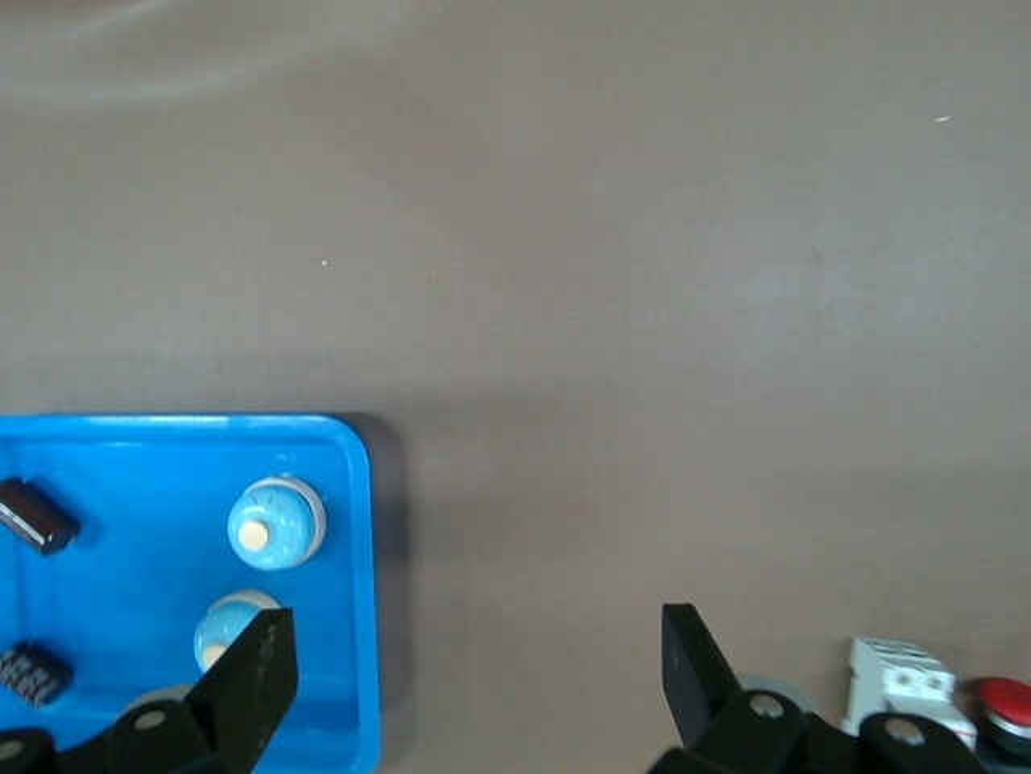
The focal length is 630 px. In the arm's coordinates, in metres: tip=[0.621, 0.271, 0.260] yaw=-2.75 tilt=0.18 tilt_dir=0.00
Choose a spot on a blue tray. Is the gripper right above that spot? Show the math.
Blue tray: at (152, 484)
Spot straight below the gripper: (565, 459)
Error right in the image ≈ -0.310 m
Error up in the image ≈ -0.021 m
Image right, in the arm's axes = (cos(yaw), sin(yaw)) = (cos(-2.75), sin(-2.75)) = (-0.924, -0.382)
Image up, in the arm's axes = (-sin(yaw), cos(yaw)) = (0.382, -0.924)
Move = error right × image right + error up × image up = -0.310 × (-0.924, -0.382) + (-0.021) × (0.382, -0.924) = (0.278, 0.138) m
Goal = tip + move = (0.621, 0.271) + (0.278, 0.138) = (0.899, 0.409) m
Length of the move = √(0.278² + 0.138²) = 0.310 m
Lined up (within 0.02 m)? 0.310 ≥ 0.02, so no
